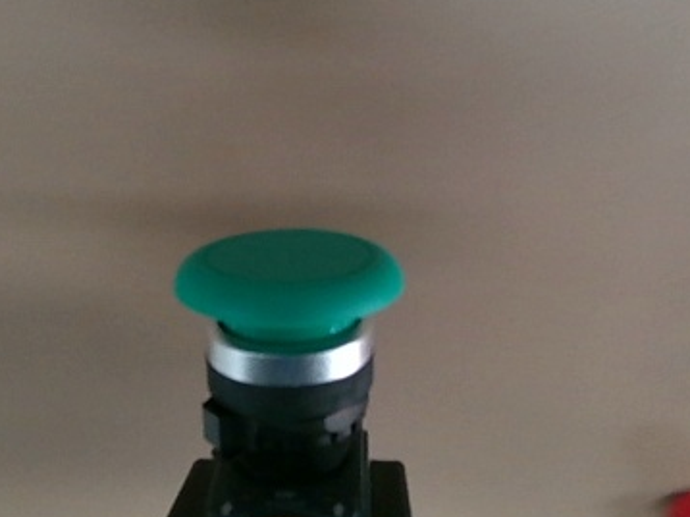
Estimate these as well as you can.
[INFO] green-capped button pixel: <286, 280>
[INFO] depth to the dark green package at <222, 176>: Dark green package not visible
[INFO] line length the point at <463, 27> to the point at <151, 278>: 16.5 centimetres
